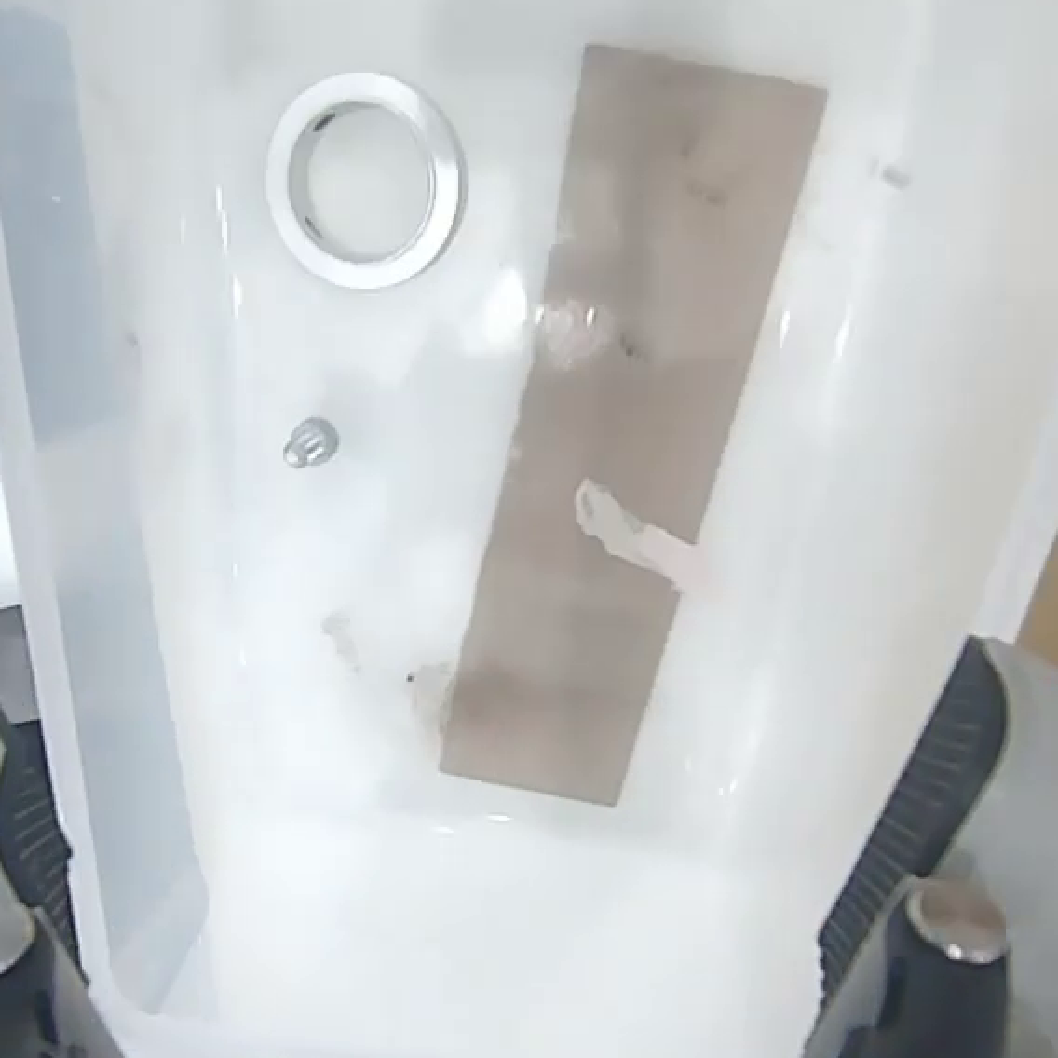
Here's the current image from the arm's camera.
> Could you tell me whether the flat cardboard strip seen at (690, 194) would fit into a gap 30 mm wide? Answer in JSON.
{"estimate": false}
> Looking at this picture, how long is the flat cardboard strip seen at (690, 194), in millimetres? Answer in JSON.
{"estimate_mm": 214}
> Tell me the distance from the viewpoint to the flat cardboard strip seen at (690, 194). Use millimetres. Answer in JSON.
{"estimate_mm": 223}
